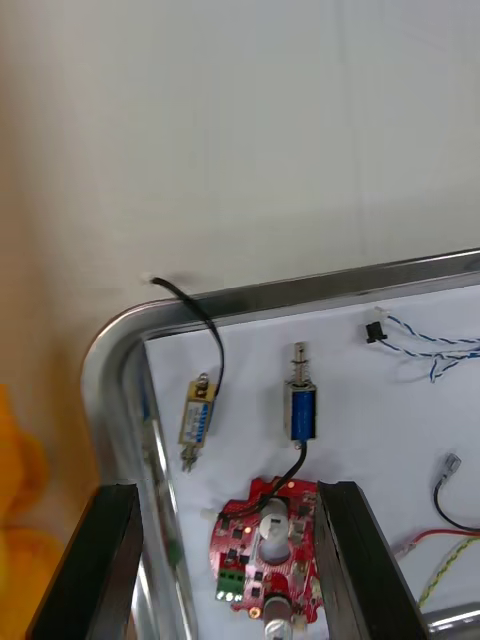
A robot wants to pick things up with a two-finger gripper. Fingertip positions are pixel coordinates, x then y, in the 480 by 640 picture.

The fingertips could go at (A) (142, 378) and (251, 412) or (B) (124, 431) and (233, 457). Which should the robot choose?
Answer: A

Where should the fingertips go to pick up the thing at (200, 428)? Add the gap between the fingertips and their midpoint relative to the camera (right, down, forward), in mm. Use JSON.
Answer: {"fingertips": [[161, 399], [229, 411]], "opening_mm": 37, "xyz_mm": [-18, 50, 206]}

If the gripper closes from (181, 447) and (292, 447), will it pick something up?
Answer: No

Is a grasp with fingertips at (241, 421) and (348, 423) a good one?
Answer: Yes

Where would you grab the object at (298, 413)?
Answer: [[265, 393], [330, 395]]

